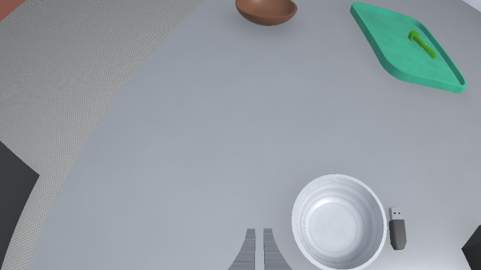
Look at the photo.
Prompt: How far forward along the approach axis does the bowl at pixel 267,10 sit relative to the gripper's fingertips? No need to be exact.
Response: 11 inches

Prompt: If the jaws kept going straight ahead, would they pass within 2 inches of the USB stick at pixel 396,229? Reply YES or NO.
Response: NO

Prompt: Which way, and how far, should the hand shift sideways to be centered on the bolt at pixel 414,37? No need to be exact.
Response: right 11 inches

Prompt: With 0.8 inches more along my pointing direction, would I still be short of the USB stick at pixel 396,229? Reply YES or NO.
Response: YES

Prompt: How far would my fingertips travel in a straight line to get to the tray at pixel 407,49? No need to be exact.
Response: 16 inches

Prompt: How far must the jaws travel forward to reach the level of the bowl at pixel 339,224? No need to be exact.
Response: 2 inches

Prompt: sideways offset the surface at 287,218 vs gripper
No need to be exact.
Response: right 1 inch

